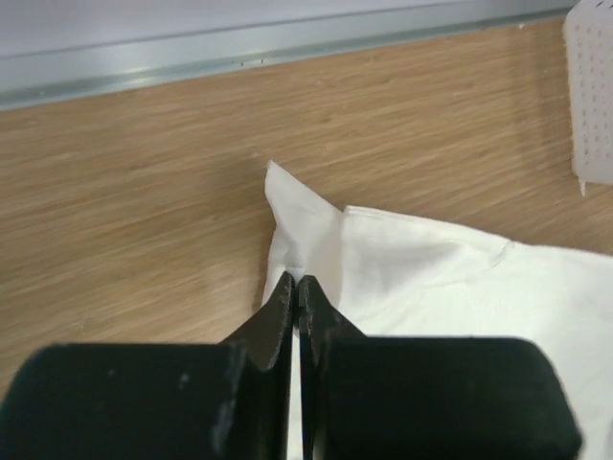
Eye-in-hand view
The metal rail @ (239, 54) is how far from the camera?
Somewhere near 29.4 centimeters.

